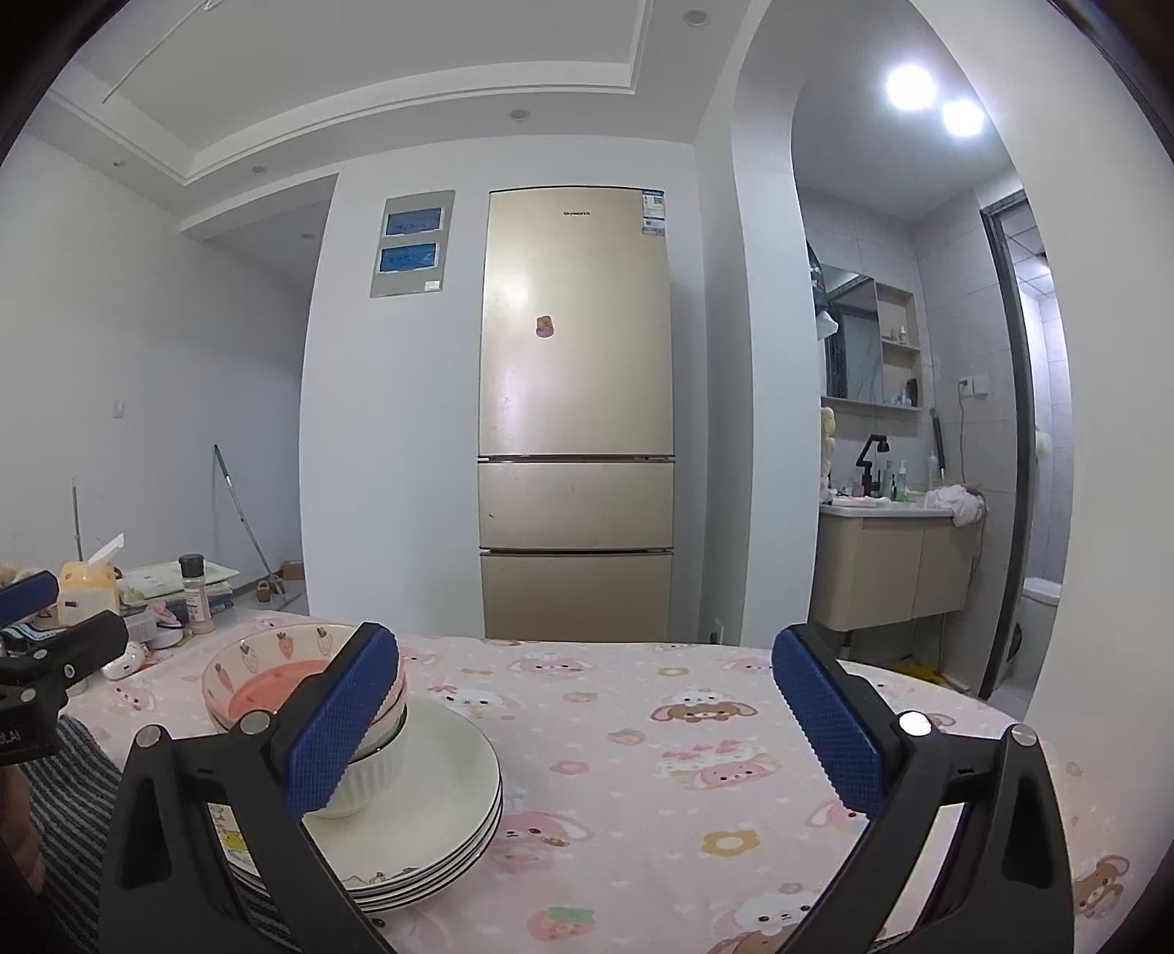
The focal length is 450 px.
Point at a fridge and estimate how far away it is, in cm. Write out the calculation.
Location: (577, 346)
Opposite edges: (480, 414), (671, 414)
Apparent span = 671 - 480 = 191 px
True span: about 49.8 cm
Depth = focal length * true span / apparent span = 450 * 49.8 / 191 = 117.3 cm
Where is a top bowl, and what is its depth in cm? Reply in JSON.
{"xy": [258, 671], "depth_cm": 20.9}
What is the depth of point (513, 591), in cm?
117.1
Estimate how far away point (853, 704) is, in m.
0.070
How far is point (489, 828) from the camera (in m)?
0.182
